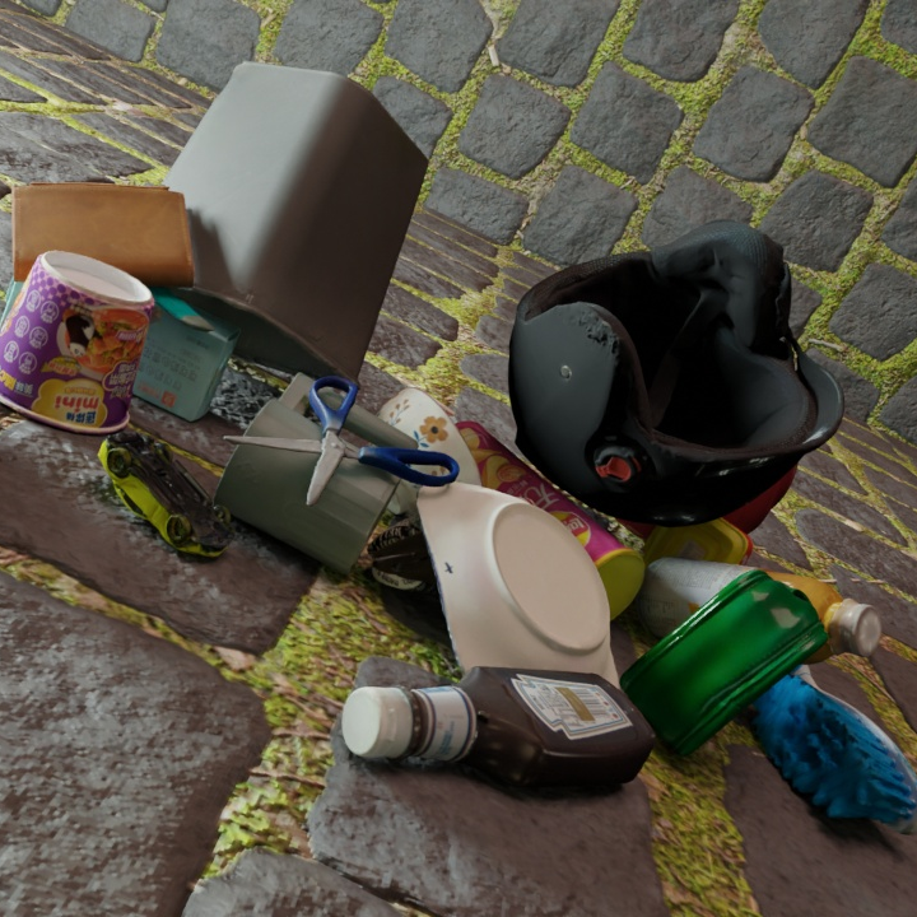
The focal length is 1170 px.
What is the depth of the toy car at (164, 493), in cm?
73.7
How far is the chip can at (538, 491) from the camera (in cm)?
95.4
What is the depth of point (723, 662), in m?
0.750
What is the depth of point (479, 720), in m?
0.634
